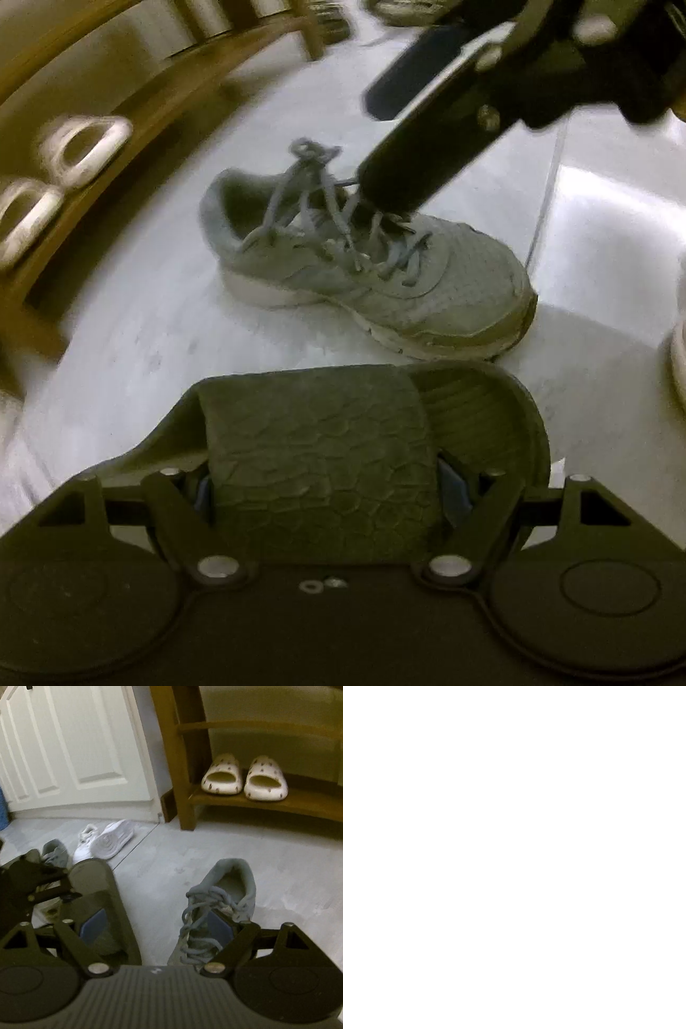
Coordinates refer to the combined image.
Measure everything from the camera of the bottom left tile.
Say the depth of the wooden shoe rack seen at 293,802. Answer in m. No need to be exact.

0.38 m

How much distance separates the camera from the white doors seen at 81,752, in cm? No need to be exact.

55 cm

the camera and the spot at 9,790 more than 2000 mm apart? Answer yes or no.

No

